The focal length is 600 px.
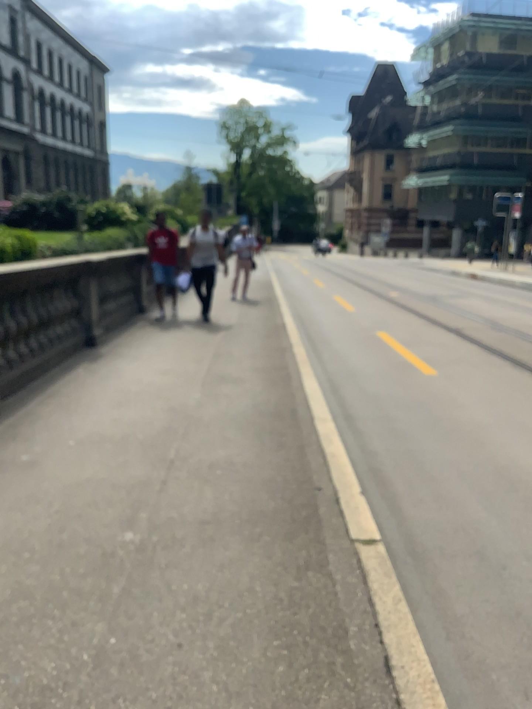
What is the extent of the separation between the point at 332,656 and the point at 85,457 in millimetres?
2046

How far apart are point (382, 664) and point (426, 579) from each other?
704mm

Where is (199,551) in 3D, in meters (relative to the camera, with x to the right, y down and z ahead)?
(-0.28, 0.89, 2.61)

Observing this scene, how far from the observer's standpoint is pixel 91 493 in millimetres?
3119

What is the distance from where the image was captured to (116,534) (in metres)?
2.73

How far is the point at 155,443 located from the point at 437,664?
2.21 metres

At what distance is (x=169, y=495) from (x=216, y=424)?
114cm

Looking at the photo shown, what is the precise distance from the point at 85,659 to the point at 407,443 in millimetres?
2798

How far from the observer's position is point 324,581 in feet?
7.96

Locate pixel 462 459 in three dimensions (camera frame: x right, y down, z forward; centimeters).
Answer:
(132, 76, 401)

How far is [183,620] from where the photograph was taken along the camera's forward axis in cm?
216

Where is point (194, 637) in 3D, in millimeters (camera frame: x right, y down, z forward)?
(-246, 1008, 2084)

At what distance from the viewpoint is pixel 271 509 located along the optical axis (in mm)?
3010

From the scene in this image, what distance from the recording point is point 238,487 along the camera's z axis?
3.25 meters

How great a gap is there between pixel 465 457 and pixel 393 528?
1.24 metres

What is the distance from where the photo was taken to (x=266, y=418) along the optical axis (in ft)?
14.4

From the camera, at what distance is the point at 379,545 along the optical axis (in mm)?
2750

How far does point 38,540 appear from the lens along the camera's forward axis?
105 inches
